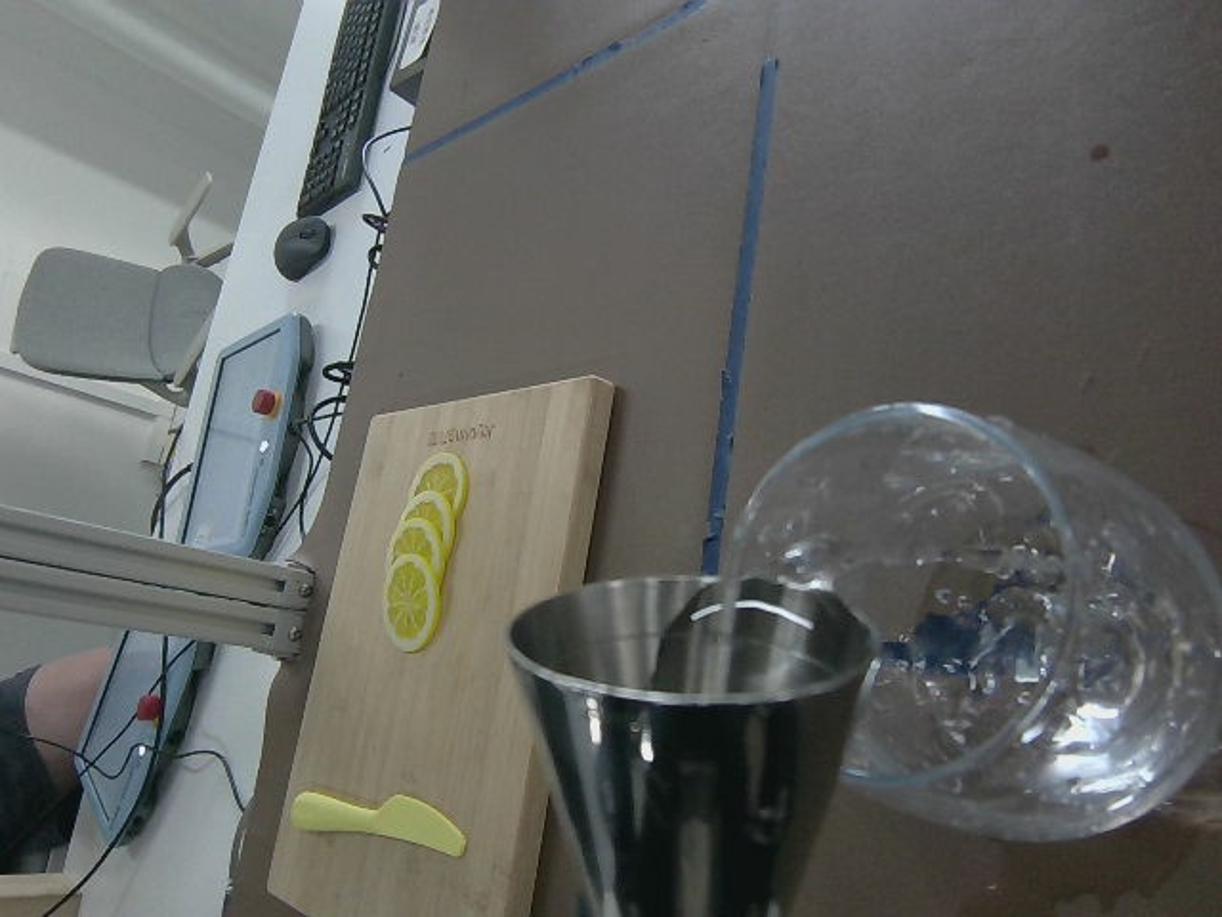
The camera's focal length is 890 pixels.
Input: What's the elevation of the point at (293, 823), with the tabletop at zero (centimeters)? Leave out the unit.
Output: 1.8
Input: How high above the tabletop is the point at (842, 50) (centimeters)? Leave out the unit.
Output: 0.0
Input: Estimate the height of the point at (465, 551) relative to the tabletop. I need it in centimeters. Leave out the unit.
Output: 1.6
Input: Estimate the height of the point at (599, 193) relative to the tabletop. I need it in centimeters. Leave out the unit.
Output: 0.0
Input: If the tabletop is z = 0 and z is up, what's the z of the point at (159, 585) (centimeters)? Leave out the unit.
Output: 11.2
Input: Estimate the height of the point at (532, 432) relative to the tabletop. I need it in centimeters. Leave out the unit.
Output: 1.5
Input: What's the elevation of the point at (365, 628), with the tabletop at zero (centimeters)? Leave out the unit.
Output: 1.5
